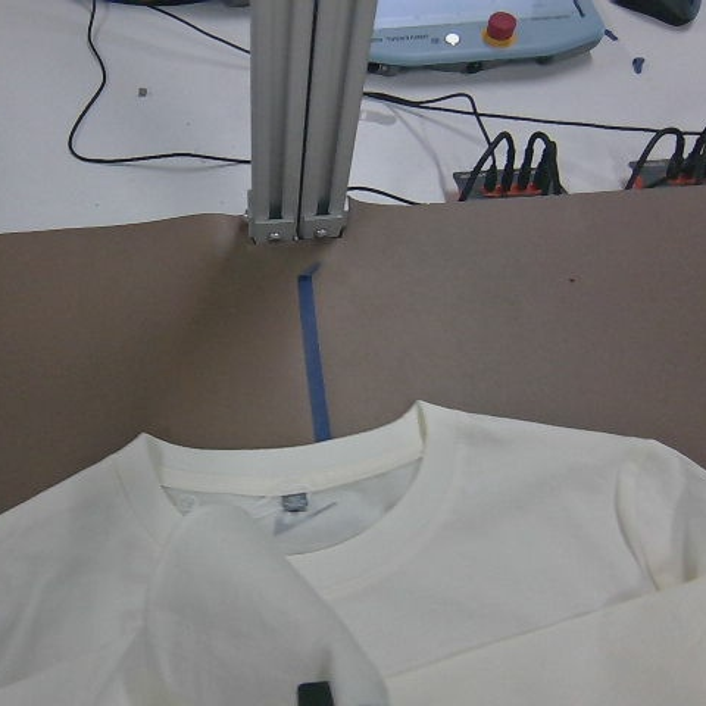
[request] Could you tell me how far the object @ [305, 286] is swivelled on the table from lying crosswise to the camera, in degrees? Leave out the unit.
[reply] 85
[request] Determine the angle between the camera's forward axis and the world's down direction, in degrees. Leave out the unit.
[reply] 31
